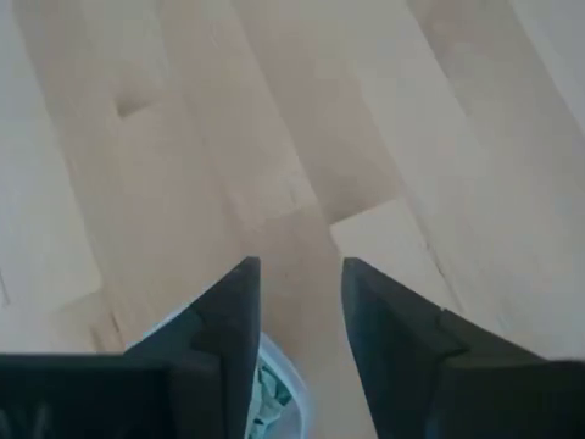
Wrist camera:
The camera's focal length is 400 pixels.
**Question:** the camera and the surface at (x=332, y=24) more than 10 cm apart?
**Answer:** Yes.

